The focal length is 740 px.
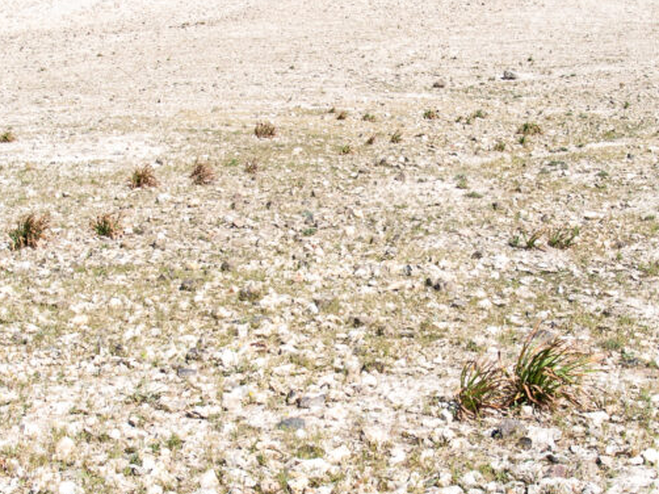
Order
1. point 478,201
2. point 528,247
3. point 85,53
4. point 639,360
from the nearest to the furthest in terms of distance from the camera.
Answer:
point 639,360 < point 528,247 < point 478,201 < point 85,53

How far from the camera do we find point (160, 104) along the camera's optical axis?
94.2ft

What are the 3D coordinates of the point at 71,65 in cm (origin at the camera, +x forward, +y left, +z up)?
(4181, 1426, 992)

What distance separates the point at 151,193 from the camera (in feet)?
53.2

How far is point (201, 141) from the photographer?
21.4 metres

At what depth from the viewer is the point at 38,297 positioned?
10.9 metres

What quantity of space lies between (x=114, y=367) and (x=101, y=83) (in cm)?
2878

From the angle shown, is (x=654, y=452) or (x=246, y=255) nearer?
(x=654, y=452)

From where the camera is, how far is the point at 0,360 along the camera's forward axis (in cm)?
890

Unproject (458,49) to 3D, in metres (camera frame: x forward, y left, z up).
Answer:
(42.30, -7.07, 10.73)

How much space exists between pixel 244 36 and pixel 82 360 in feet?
142

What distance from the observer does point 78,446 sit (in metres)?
7.08

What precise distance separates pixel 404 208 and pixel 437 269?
3.56 meters

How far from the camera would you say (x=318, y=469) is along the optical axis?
669cm

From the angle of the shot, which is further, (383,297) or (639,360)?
(383,297)

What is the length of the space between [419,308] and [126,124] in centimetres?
1697

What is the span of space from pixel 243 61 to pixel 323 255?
1175 inches

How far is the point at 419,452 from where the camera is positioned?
700cm

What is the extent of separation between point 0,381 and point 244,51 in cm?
3718

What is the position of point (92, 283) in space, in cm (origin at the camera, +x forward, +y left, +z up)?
(1150, 371, -58)

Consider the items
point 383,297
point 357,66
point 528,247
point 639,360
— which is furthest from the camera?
point 357,66

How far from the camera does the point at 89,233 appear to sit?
13779 millimetres

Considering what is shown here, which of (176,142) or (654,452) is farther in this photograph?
(176,142)
